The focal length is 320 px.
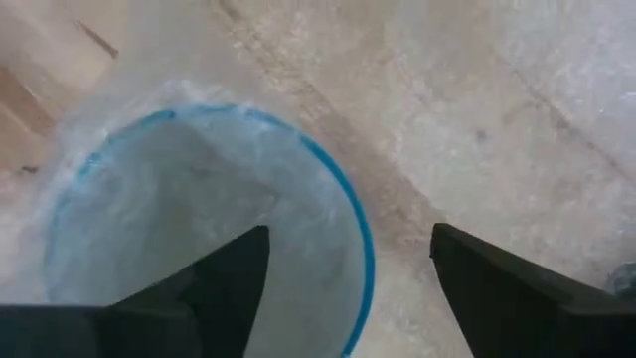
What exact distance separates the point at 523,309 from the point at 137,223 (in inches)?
7.67

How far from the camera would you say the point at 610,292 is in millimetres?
187

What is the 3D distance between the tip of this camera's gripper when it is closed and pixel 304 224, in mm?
82

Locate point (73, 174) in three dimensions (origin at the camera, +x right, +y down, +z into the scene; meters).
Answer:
(-0.144, -0.003, 0.187)

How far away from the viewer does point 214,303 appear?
0.209 feet

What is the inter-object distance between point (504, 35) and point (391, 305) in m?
0.167

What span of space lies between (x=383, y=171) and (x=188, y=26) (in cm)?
13.7

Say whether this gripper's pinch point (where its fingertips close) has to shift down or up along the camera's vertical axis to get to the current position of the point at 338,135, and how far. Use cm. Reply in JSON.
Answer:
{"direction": "up", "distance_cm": 4.4}

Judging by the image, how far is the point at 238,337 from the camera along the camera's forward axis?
0.078m

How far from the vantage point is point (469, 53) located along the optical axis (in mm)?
179

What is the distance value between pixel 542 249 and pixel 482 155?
6.5cm

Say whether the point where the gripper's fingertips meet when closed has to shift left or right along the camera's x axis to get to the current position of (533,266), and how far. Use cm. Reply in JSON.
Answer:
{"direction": "right", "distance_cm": 3.9}

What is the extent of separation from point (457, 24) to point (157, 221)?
0.206 metres

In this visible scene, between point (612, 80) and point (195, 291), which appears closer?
point (195, 291)

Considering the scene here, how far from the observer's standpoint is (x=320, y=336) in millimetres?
192

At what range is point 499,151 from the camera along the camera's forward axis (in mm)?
183

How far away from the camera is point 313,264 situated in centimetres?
19.0

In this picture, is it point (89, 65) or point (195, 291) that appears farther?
point (89, 65)

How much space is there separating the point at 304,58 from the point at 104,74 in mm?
115

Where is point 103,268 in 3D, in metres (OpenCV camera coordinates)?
(-0.129, 0.053, 0.192)

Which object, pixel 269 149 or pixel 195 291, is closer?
pixel 195 291

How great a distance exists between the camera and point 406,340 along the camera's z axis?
0.189m

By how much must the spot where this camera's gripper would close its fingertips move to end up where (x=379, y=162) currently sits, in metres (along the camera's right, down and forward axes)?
(0.024, -0.029, 0.075)

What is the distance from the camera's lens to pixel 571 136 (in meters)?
0.182

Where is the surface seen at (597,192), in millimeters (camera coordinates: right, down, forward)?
(160, 7, 183)
